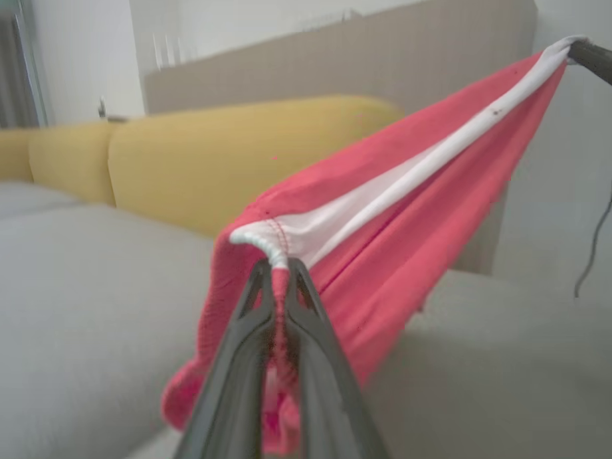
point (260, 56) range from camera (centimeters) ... 106.2
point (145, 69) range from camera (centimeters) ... 151.6
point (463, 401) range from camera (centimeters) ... 28.0
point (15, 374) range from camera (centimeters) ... 33.0
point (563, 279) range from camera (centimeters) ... 98.0
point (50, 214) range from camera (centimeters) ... 98.9
